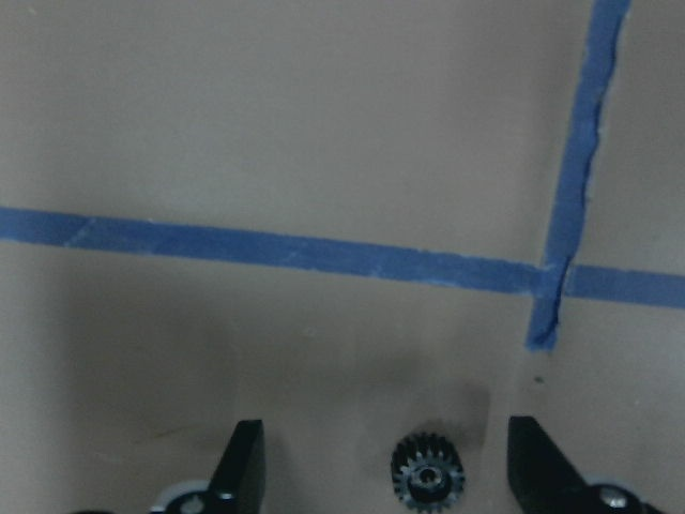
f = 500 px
Which direction along each gripper axis, and how far, to get the fingertips on the bearing gear? (Unit: cm)
right 1.3, down 0.7, back 0.8
